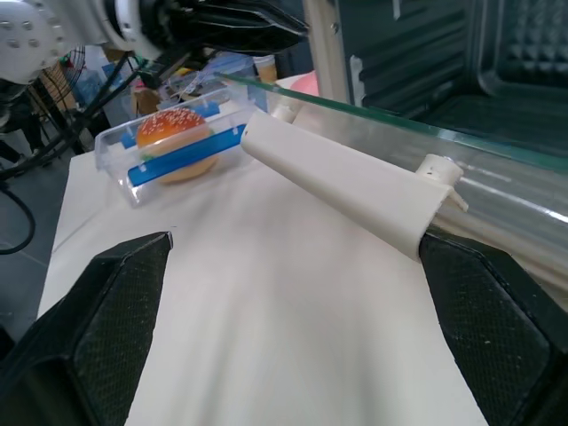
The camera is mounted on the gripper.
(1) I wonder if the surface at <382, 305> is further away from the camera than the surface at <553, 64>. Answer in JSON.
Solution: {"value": false}
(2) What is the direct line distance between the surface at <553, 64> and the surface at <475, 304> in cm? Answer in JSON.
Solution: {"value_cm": 34.6}
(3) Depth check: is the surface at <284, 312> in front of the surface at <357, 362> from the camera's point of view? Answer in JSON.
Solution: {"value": false}
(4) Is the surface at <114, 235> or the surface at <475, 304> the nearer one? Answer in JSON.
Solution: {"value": "surface at <475, 304>"}
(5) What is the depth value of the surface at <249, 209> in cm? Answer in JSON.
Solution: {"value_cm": 34.9}
